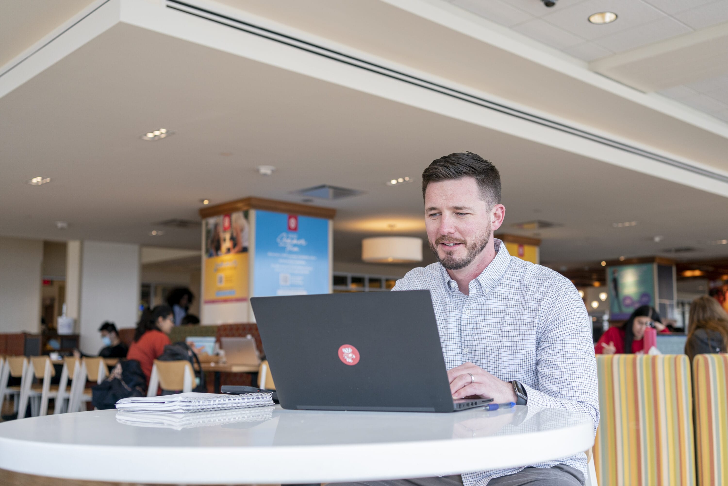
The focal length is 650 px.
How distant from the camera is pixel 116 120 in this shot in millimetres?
4984

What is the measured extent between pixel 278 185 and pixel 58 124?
273 cm

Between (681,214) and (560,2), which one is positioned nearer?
(560,2)

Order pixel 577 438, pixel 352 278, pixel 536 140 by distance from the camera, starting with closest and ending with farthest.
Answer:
pixel 577 438
pixel 536 140
pixel 352 278

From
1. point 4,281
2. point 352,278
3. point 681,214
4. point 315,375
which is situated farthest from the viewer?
point 352,278

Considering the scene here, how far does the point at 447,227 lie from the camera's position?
1.64 m

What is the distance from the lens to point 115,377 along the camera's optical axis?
4879mm

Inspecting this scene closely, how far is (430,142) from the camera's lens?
5641 millimetres

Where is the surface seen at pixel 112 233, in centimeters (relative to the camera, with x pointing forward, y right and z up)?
(1052, -408, 16)

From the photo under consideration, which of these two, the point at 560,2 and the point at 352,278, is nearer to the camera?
the point at 560,2

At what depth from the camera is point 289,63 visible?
4125 mm

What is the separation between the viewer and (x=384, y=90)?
181 inches

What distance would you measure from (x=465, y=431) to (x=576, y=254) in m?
13.9

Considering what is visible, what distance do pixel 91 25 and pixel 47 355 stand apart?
6.17m

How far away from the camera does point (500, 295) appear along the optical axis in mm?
1632

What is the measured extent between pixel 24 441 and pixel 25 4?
364 cm

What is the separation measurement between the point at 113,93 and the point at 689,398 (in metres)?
3.89

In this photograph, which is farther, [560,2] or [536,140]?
[536,140]

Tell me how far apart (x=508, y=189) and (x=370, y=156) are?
2187 millimetres

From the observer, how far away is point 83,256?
36.7 ft

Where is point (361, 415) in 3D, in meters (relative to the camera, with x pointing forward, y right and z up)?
(1.21, -0.01, -0.32)

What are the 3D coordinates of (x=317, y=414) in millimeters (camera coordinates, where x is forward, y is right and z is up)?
(1257, -90, -333)

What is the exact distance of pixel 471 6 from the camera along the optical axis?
4.27 m
